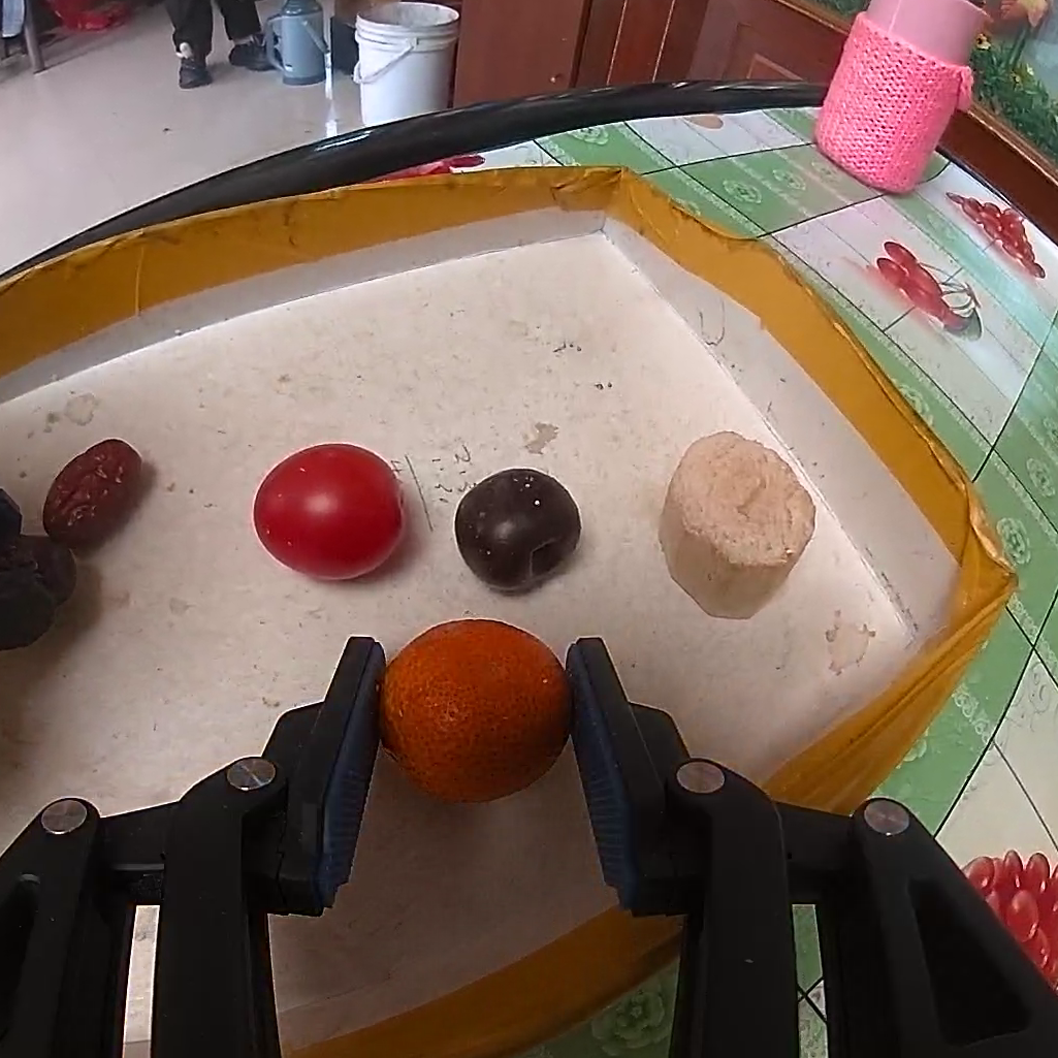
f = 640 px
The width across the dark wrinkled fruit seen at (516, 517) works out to 2.7 centimetres.
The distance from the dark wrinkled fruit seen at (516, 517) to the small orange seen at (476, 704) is 4.5 centimetres.
